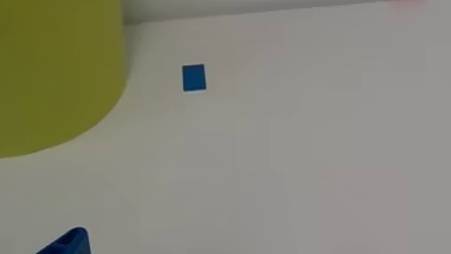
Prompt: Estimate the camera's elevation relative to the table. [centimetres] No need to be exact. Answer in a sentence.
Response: The camera is at 27 centimetres.

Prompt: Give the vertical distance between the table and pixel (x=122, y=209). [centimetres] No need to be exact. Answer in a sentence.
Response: It's 0 centimetres up.

